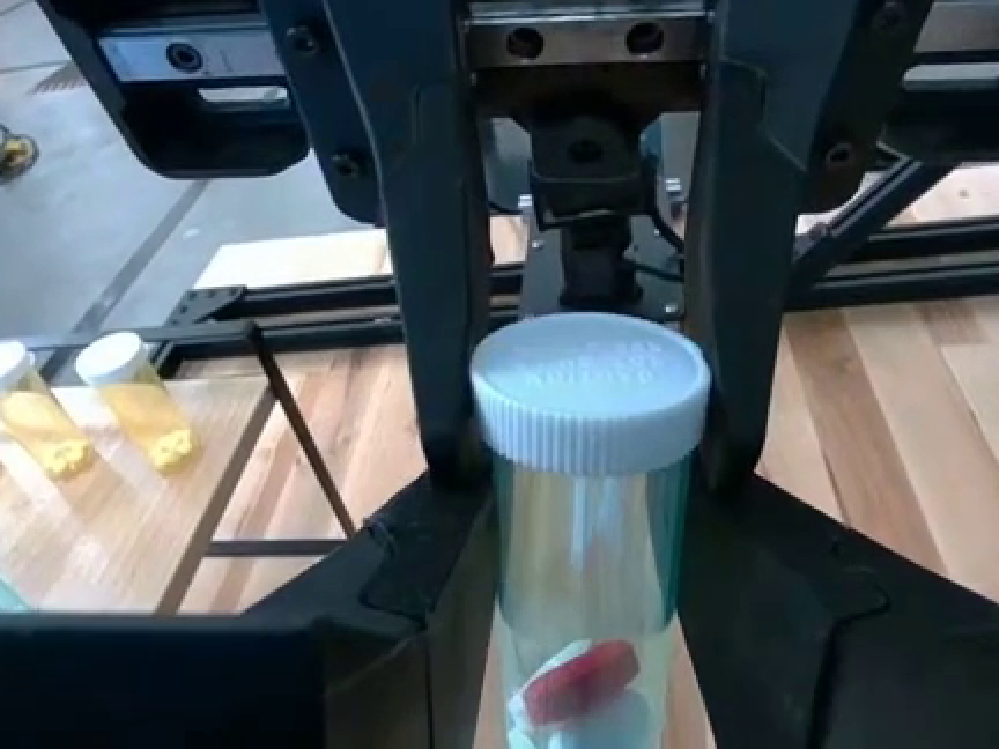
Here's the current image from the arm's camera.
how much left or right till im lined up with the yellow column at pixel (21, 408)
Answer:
226 mm to the left
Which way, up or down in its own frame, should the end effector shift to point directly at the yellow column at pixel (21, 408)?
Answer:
down
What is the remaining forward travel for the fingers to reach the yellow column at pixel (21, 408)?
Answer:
roughly 192 mm
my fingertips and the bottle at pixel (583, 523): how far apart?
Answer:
roughly 25 mm
